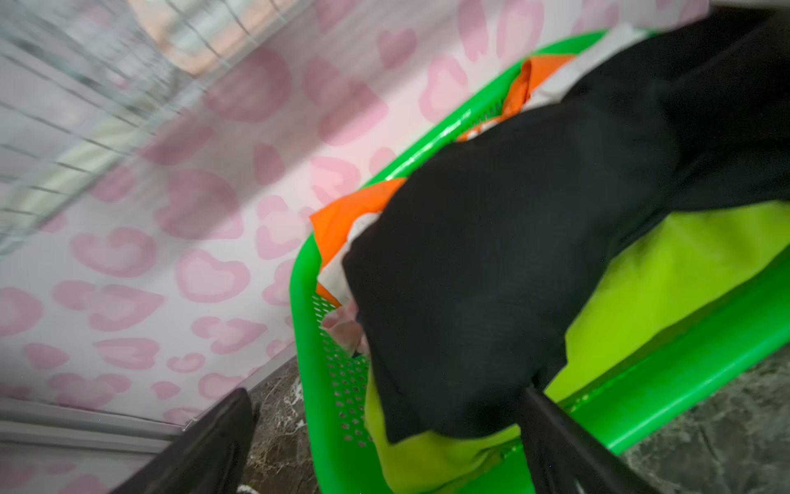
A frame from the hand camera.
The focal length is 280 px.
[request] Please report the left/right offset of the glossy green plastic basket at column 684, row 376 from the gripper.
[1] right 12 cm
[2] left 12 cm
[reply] [1]
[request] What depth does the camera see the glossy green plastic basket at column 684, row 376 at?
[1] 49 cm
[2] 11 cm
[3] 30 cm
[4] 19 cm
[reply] [2]
